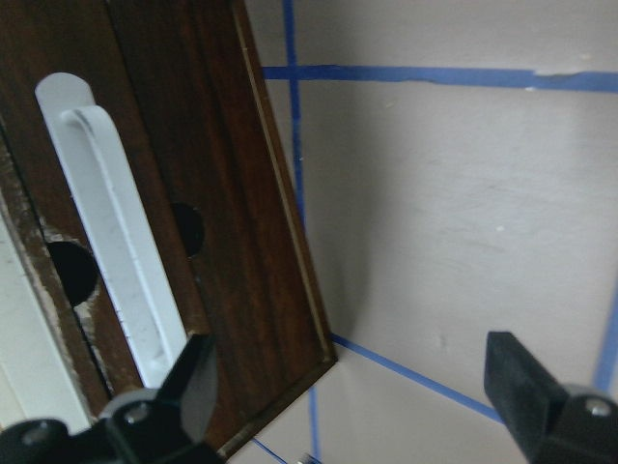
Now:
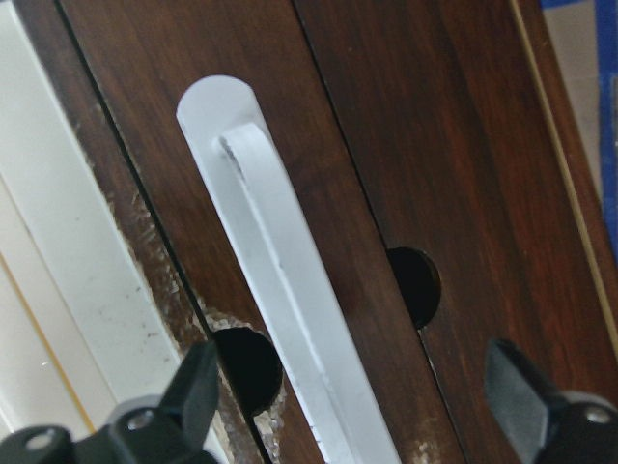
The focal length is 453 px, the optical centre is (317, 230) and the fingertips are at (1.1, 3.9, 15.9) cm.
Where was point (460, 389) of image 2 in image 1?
[215, 297]
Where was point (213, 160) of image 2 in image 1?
[61, 126]
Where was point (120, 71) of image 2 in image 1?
out of view
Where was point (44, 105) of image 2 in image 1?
out of view
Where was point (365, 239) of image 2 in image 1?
[157, 194]
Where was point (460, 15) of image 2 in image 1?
[219, 71]
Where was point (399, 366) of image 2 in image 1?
[176, 279]
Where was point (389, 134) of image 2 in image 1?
[175, 132]
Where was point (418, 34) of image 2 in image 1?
[194, 77]
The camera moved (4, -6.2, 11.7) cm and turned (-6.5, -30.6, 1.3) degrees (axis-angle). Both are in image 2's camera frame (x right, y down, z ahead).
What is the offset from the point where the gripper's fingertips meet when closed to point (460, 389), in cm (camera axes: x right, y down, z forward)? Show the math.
In image 1: (215, 297)
Lens distortion: small
With the camera's turn undone = (215, 297) rotated by (6.5, 30.6, -1.3) degrees = (464, 244)
Disparity in y = 244 − 389 = -145 px
Pixels from centre = 244 − 230 = 14 px
Depth = (focal length × move down − pixels from centre × move ahead) ÷ disparity = (453 × (-6.2) − 14 × 11.7) ÷ (-145) = (-2808.6 − 163.8) ÷ (-145) = -2972.4 ÷ (-145) = 20.5 cm
Right of the camera = (x − centre x) × depth ÷ focal length = (460 − 317) × 20.5 ÷ 453 = 6.5 cm
Down from the camera = (y − centre y) × depth ÷ focal length = (389 − 230) × 20.5 ÷ 453 = 7.2 cm
Offset = (right, down, depth) − fingertips = (6.5, 7.2, 20.5) − (1.1, 3.9, 15.9) = (5.4, 3.3, 4.6) cm
Is that point where the fingertips would close? no
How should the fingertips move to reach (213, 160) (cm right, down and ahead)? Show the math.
In image 1: (61, 126)
Lens distortion: small
With the camera's turn undone = (61, 126) rotated by (6.5, 30.6, -1.3) degrees = (320, 90)
Disparity in x = 320 − 213 = 107 px
Pixels from centre = 320 − 317 = 3 px
Depth = (focal length × move right − pixels from centre × move ahead) ÷ disparity = (453 × 4 − 3 × 11.7) ÷ 107 = (1812 − 35.1) ÷ 107 = 1776.9 ÷ 107 = 16.6 cm
Right of the camera = (x − centre x) × depth ÷ focal length = (213 − 317) × 16.6 ÷ 453 = -3.8 cm
Down from the camera = (y − centre y) × depth ÷ focal length = (160 − 230) × 16.6 ÷ 453 = -2.6 cm
Offset = (right, down, depth) − fingertips = (-3.8, -2.6, 16.6) − (1.1, 3.9, 15.9) = (-4.9, -6.5, 0.7) cm
Is that point where the fingertips would close? no
